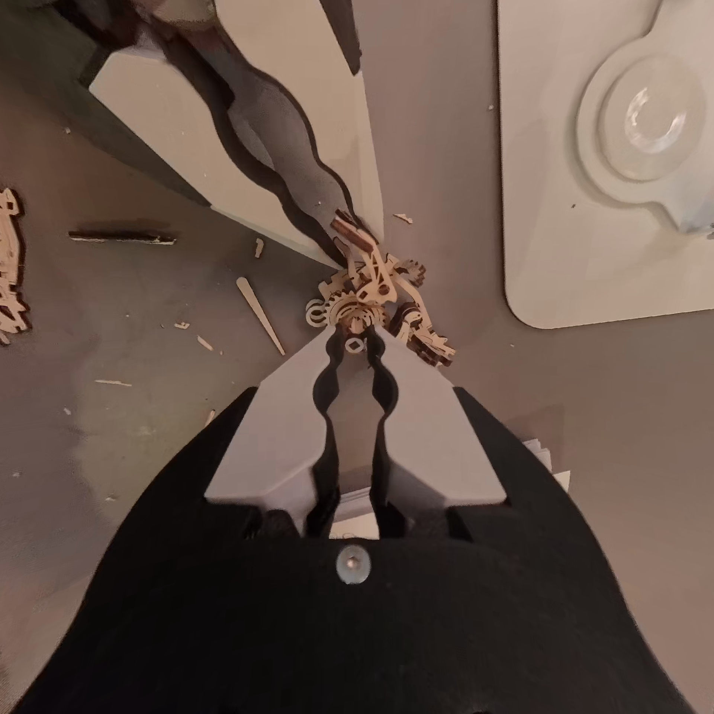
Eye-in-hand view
Q1. How far does the surface at (497, 707) lie from the point of view of this shot (centimetres)? Tell me briefly.
A1. Close to 3.7 centimeters.

Q2. What's the z-distance of the surface at (209, 14) from the camera (centimetres)? Tell me briefly.
A2. 9.8 centimeters from the camera.

Q3. Find the depth of the surface at (128, 386). In centimetres, please. Tell me briefly.
A3. It's roughly 19.1 centimeters from the lens.

Q4. How far is the surface at (322, 404) from me, looking through this camera (centimetres)? Tell me briefly.
A4. Roughly 9.6 centimeters from the viewpoint.

Q5. am i right that the surface at (125, 359) is further from camera than the surface at (486, 502)
A5. Yes.

Q6. How much distance separates the camera from the surface at (284, 669) (centimetres)? Tell me briefly.
A6. Somewhere near 3.9 centimeters.

